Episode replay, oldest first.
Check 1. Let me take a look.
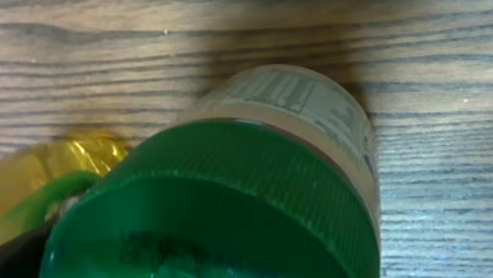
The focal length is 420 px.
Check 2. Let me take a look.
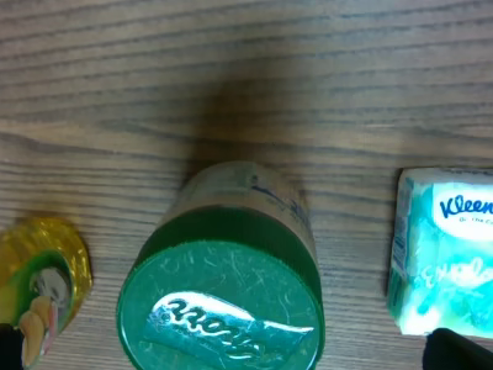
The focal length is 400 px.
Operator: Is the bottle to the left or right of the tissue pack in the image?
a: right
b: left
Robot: b
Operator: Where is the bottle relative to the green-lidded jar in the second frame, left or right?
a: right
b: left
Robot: b
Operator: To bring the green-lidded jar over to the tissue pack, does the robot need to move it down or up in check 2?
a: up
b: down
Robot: a
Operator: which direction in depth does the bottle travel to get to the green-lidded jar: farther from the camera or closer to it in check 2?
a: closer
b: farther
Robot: a
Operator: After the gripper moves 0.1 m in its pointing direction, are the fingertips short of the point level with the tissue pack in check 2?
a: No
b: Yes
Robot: a
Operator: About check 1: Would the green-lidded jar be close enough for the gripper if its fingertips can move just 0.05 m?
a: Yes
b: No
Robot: a
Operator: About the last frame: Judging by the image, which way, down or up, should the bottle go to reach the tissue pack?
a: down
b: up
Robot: b
